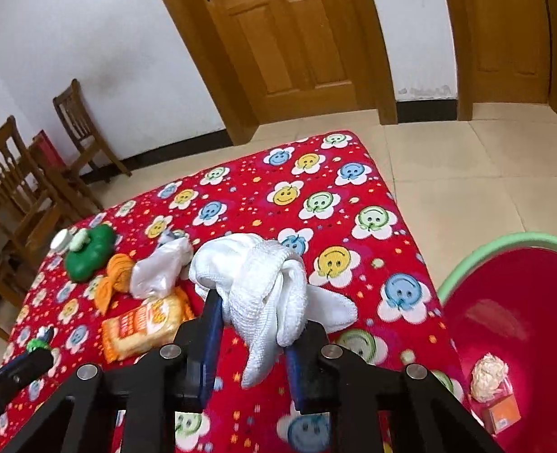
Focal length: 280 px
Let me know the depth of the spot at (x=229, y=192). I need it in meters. 0.324 meters
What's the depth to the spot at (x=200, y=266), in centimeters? 12.2 centimeters
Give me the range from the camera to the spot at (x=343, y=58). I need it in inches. 51.3 inches
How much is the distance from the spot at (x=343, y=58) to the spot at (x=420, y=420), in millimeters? 1617 millimeters
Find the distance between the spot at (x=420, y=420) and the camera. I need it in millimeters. 50 millimeters
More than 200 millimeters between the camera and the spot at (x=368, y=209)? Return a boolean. true
